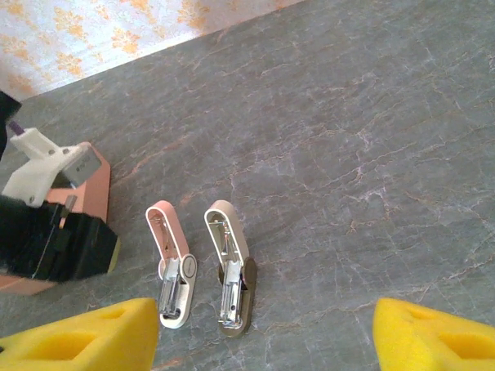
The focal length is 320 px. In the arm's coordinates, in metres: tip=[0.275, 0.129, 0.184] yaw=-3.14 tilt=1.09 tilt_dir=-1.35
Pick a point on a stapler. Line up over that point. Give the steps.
Stapler: at (237, 267)
Going straight down, the gripper lands at: (358, 367)
Gap right in the image ~ -0.087 m
Gap up in the image ~ 0.078 m
Image right, in the arm's axes = (cos(yaw), sin(yaw)) = (cos(-3.14), sin(-3.14)) = (-1.000, -0.002)
Image up, in the arm's axes = (-sin(yaw), cos(yaw)) = (0.002, -1.000)
Move = gap right * image right + gap up * image up = -0.087 * (-1.000, -0.002) + 0.078 * (0.002, -1.000) = (0.087, -0.078) m
Target = tip + move = (0.275, 0.129) + (0.087, -0.078) = (0.362, 0.051) m
Length of the move = sqrt(0.087**2 + (-0.078)**2) = 0.117 m
Lined up before the move (within 0.02 m)? 0.117 >= 0.02, so no
